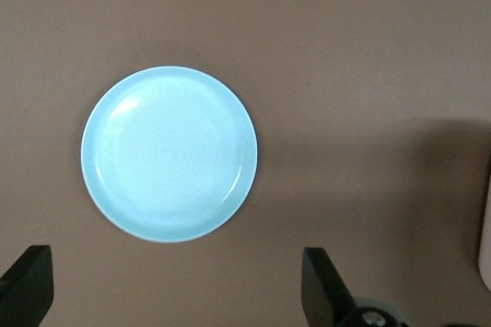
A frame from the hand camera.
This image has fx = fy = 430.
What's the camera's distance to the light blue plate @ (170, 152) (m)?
0.461 m
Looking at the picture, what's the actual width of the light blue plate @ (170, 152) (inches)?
7.3 in
